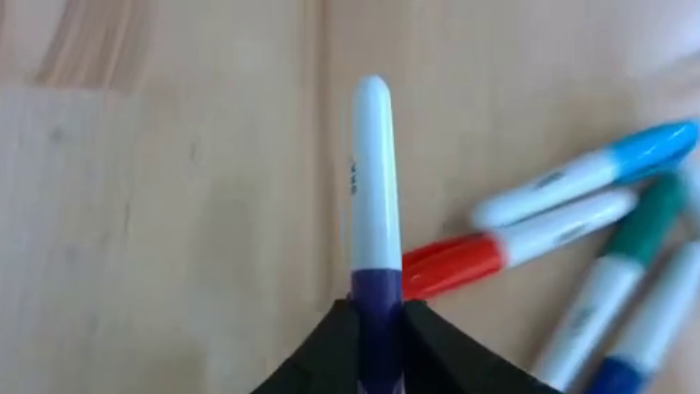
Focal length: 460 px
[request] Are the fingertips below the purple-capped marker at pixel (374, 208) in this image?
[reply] Yes.
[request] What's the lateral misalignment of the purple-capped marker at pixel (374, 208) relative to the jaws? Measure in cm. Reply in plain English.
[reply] Probably 0.3 cm left.
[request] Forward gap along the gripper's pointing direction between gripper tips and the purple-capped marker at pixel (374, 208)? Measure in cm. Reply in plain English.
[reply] 1.2 cm along the approach axis.
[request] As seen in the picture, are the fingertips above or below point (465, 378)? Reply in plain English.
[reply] In the picture, the fingertips are above point (465, 378).
